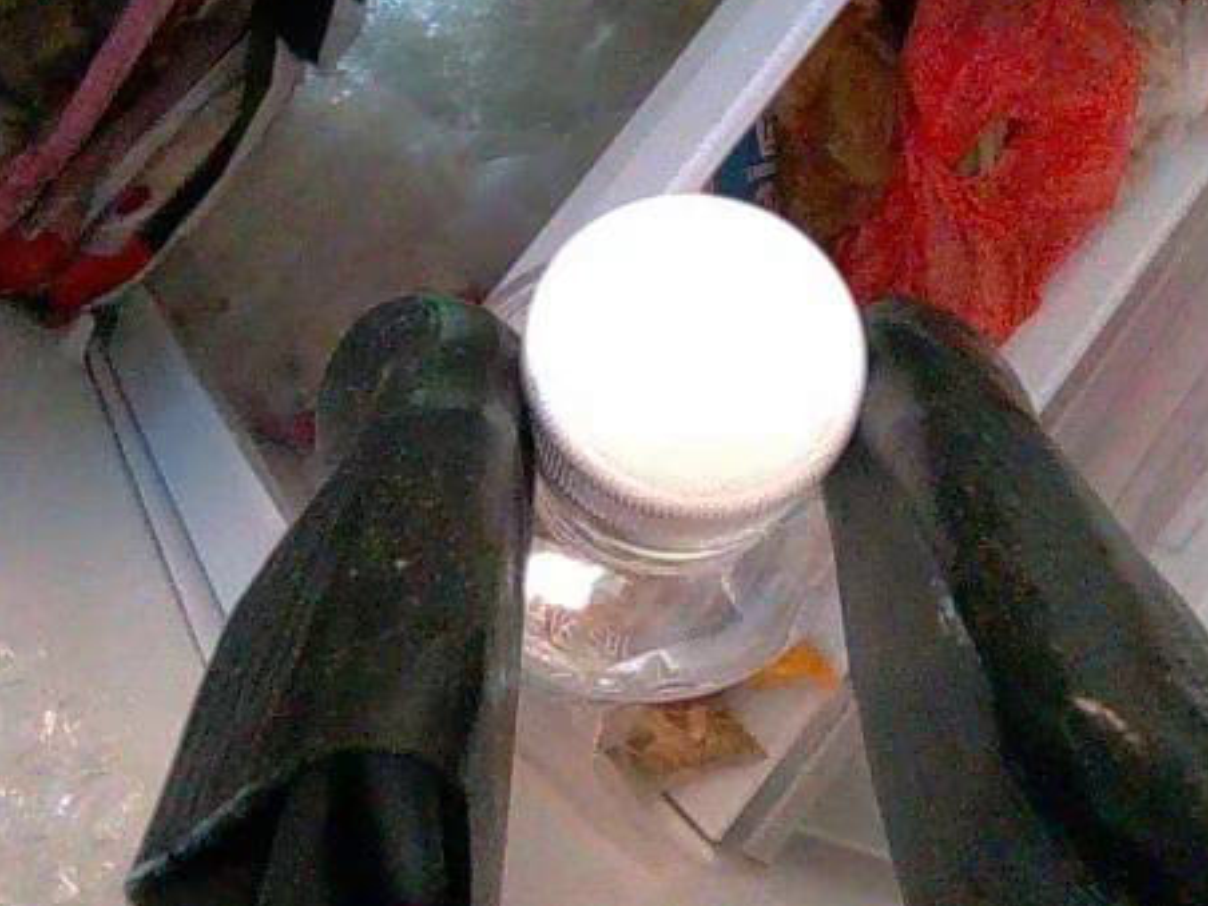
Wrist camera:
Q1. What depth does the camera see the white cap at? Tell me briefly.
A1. The white cap sits about 0.088 metres away.

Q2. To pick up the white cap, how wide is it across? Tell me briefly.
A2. Close to 0.028 metres.

